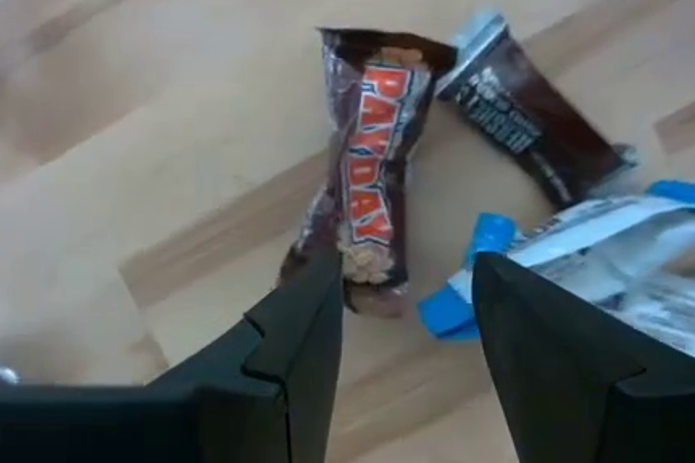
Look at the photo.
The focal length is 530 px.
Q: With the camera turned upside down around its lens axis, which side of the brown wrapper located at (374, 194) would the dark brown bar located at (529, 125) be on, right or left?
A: left
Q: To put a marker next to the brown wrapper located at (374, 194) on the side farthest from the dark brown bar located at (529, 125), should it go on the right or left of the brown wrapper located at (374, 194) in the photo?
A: left
